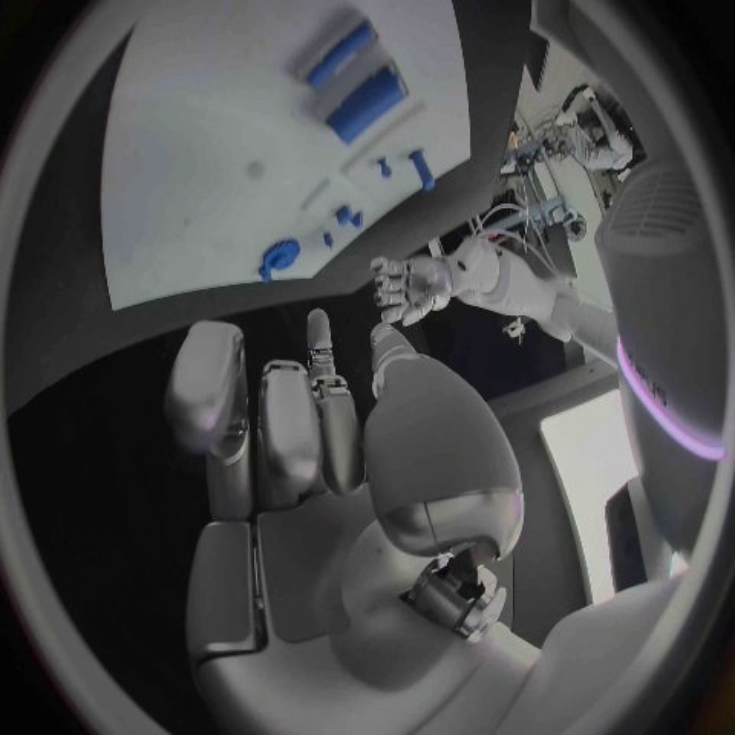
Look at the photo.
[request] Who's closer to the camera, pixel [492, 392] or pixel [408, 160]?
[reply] pixel [408, 160]
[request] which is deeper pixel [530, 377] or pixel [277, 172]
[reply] pixel [530, 377]
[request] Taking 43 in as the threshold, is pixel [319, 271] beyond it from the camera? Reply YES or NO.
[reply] NO
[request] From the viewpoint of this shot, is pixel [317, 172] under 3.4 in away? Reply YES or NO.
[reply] NO
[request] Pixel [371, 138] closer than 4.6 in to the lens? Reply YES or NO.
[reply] NO
